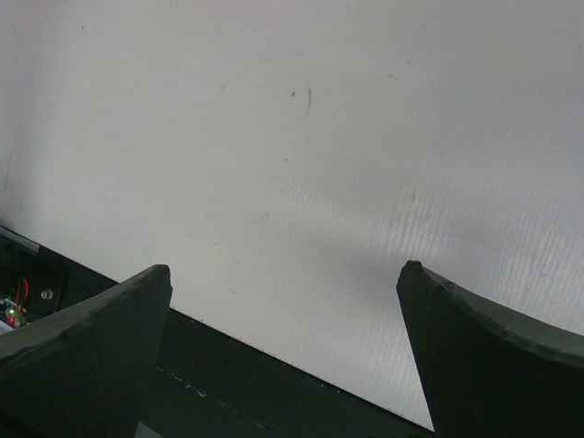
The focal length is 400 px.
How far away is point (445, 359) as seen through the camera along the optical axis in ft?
0.350

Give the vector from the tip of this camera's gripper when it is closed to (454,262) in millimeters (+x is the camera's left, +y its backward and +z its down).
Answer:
(-126, -149, 14)

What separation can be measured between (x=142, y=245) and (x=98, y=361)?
35.1 centimetres

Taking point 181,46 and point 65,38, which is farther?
point 65,38

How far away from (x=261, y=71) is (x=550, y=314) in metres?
0.310

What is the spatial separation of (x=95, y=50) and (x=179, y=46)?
0.416ft

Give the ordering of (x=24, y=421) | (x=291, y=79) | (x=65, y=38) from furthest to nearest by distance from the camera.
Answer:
(x=65, y=38), (x=291, y=79), (x=24, y=421)

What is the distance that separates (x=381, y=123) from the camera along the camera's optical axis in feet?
1.067

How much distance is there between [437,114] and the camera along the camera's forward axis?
308 mm

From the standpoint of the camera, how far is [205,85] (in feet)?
1.304

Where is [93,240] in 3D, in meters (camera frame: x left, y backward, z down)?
(0.230, -0.452, 0.025)

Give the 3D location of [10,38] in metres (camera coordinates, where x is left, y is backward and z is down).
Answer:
(0.385, -0.532, -0.246)

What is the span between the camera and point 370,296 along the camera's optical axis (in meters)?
0.323

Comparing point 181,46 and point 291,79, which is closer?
point 291,79

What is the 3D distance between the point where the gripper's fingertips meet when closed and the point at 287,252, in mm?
205

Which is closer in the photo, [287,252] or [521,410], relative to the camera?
[521,410]

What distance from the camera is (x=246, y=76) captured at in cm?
37.8

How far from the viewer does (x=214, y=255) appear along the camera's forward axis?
0.385m

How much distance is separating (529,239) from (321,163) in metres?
0.169

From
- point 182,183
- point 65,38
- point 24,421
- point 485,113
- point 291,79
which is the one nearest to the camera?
point 24,421

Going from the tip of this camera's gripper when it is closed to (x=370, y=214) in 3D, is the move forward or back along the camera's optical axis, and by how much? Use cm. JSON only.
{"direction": "forward", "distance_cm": 17.7}

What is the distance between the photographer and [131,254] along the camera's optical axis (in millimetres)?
428

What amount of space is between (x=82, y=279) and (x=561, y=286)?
0.472 meters

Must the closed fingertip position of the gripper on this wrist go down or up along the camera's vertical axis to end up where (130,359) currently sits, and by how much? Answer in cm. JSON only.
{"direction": "down", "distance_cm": 2.0}

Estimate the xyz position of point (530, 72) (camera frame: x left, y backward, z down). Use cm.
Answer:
(-17.2, -28.4, -10.6)

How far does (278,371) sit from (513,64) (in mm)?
312

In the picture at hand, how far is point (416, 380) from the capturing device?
1.004ft
